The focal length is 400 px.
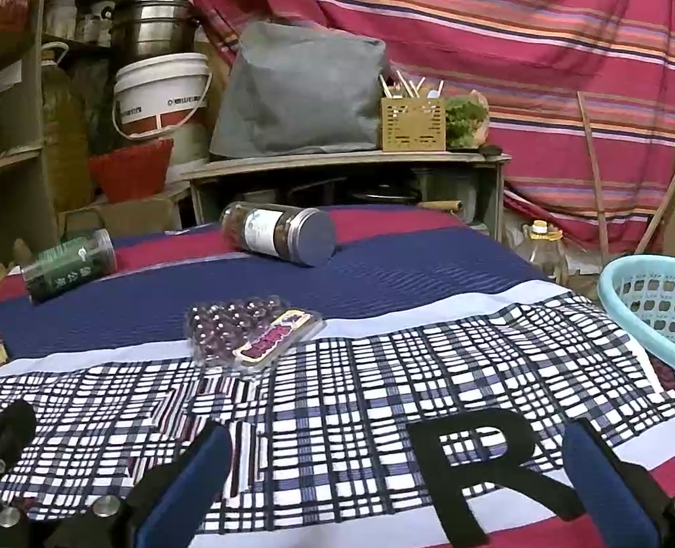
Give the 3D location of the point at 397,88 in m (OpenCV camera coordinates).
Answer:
(0.135, -0.462, 0.918)

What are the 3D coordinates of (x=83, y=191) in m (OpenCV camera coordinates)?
(-0.719, -0.240, 0.954)

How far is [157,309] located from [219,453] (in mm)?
285

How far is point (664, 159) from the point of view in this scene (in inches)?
47.26

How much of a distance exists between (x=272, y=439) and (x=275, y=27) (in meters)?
1.05

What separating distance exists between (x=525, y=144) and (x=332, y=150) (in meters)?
0.74

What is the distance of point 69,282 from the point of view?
1.396 ft

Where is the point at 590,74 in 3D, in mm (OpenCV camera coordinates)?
(904, -778, 1152)

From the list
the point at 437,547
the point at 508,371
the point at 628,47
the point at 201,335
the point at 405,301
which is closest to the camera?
the point at 437,547

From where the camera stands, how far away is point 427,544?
12.3 cm

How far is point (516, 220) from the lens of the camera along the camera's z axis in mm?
1315

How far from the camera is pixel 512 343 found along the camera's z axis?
23.5cm

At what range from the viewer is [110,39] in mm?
932

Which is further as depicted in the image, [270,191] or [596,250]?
[596,250]

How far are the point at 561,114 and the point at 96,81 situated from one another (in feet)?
5.17

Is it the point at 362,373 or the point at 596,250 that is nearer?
the point at 362,373

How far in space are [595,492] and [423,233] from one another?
1.301 feet

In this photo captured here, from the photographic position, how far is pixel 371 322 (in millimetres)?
296

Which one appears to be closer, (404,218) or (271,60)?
(404,218)

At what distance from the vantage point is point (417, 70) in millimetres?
1153

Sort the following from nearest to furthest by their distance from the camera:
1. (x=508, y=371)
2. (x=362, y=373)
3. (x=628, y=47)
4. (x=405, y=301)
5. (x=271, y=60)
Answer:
(x=508, y=371), (x=362, y=373), (x=405, y=301), (x=271, y=60), (x=628, y=47)

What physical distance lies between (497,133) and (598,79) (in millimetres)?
500

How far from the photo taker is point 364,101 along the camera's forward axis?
0.91m
